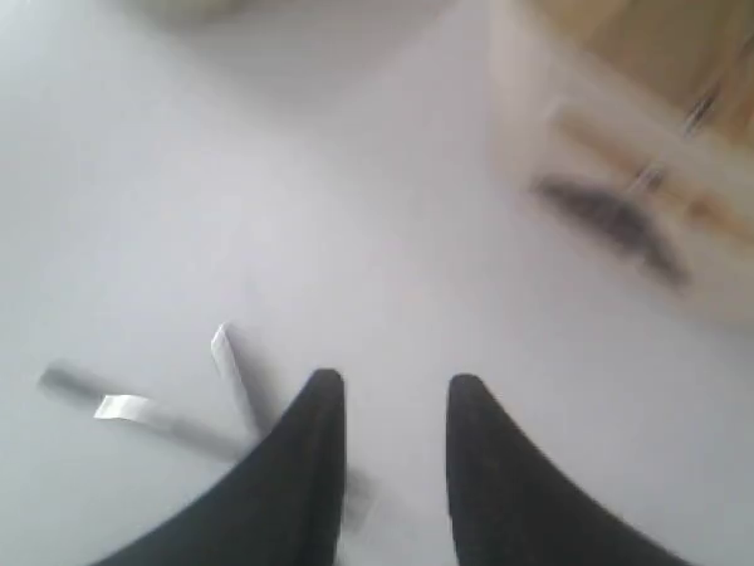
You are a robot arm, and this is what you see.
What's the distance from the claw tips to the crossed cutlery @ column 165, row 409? ~19.0 centimetres
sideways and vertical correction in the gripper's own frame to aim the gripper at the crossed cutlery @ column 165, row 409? left 10.2 centimetres, down 8.0 centimetres
